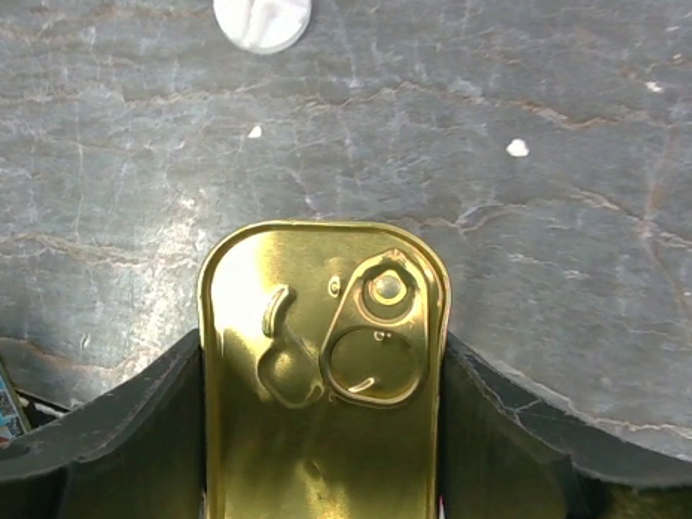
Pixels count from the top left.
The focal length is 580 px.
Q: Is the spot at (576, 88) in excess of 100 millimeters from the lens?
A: Yes.
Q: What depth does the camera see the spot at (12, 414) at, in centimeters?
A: 20.6
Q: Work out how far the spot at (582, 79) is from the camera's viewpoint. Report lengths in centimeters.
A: 22.1
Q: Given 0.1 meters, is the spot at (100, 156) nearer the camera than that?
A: No.
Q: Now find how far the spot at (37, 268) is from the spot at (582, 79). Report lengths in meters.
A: 0.219
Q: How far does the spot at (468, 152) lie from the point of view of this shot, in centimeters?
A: 22.0
